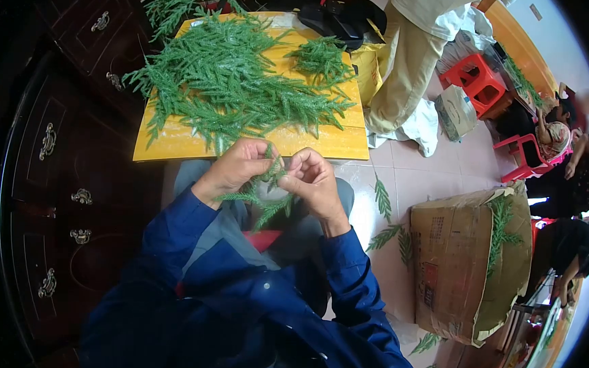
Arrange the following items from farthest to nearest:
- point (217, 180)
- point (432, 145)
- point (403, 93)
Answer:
point (432, 145) > point (403, 93) > point (217, 180)

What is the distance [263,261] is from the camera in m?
0.452

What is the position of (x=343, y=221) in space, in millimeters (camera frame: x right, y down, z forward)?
(83, 62, 343)

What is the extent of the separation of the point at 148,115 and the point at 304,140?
0.428m

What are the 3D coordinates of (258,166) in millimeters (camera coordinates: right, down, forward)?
(-52, -26, 300)

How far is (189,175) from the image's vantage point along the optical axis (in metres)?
0.431

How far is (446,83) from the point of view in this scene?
4.012 ft

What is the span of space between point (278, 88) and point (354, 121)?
8.02 inches

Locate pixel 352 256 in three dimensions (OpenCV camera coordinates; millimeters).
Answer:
(104, 128, 348)

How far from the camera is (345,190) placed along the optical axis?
1.636ft

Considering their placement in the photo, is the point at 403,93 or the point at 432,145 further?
the point at 432,145

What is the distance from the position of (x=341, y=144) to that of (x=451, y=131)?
118.9 centimetres

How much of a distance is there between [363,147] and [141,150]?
554 mm

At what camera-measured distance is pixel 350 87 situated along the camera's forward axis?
51.9 cm

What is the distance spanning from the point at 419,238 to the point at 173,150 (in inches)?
42.46

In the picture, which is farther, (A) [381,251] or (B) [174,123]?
(A) [381,251]

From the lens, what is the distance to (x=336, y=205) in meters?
0.332

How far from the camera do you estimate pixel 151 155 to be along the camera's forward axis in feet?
1.376

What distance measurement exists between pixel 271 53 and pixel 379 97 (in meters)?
0.624

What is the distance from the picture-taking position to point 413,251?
0.950 meters

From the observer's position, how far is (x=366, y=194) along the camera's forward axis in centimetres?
100.0

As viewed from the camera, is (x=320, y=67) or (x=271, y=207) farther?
(x=320, y=67)

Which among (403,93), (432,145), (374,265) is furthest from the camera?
(432,145)
